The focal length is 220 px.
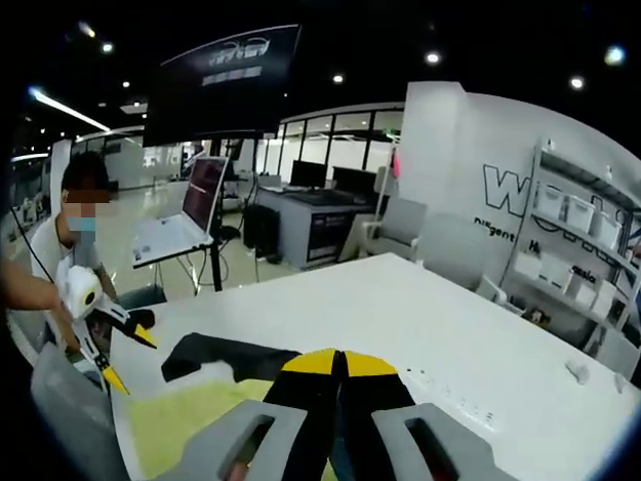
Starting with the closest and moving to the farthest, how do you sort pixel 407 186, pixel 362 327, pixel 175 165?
pixel 362 327
pixel 407 186
pixel 175 165

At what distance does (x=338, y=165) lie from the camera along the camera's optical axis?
413.7 cm

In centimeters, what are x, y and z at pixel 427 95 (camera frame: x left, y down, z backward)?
(-127.8, -182.0, -200.7)

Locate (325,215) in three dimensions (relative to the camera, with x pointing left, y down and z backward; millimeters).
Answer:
(-54, -261, -2295)

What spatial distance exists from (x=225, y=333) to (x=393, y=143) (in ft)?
11.728

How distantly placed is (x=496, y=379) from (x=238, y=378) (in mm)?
590

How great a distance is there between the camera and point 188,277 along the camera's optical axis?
1.965 meters

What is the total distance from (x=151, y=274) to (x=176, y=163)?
4106mm

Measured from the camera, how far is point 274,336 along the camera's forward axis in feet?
1.469

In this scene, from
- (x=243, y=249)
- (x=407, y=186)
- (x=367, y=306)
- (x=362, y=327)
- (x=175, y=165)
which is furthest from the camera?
(x=175, y=165)

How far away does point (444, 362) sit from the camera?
0.397 m

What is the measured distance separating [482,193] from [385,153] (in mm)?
1866

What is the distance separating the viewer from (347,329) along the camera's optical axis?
504mm

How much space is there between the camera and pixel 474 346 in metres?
0.443

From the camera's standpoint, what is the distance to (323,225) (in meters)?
2.321

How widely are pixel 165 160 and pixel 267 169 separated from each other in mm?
2945

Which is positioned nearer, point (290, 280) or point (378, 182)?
point (290, 280)

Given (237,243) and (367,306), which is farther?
(237,243)

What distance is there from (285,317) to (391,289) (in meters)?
0.396

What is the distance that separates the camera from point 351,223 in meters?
2.535

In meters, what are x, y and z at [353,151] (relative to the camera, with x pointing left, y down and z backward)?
(-0.605, -1.703, -3.853)

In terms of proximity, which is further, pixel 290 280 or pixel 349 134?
pixel 349 134

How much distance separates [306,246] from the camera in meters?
2.288
